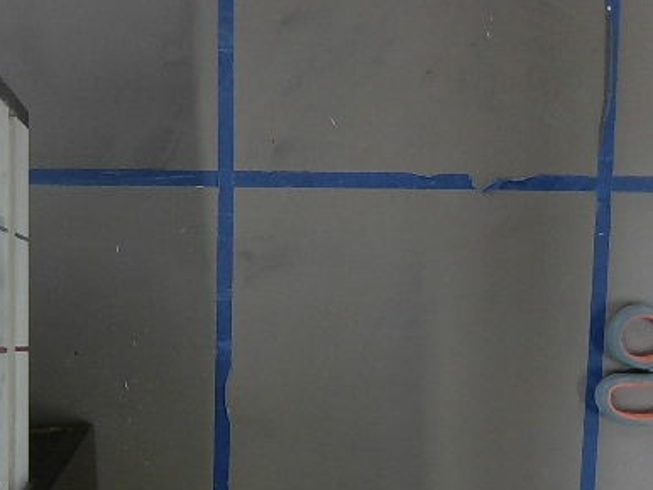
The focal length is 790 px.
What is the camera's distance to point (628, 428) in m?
0.519

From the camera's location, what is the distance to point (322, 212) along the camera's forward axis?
489 millimetres

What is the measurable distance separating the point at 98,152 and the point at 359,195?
16.1 centimetres

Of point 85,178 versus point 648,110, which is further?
point 648,110

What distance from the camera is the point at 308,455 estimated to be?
490 mm

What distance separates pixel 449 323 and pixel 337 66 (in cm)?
17.3

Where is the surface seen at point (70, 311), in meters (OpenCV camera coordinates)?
(-0.157, 0.041, 0.470)

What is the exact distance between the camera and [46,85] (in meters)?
0.467

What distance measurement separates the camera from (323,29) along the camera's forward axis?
1.601 feet

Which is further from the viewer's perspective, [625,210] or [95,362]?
[625,210]

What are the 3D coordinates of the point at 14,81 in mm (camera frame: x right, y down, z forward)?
(-187, -98, 464)

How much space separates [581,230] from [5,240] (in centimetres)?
34.8

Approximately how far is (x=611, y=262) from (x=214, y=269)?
0.251 m

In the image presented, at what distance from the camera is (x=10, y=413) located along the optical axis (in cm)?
32.9

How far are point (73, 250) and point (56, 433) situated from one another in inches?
4.40

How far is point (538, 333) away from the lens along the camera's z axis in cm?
50.9

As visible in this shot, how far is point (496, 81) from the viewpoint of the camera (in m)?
0.503

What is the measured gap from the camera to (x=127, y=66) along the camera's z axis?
47.3cm

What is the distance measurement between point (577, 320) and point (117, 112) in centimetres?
31.5

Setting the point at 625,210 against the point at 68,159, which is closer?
the point at 68,159

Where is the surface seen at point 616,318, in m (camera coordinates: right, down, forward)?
(0.181, 0.047, 0.509)
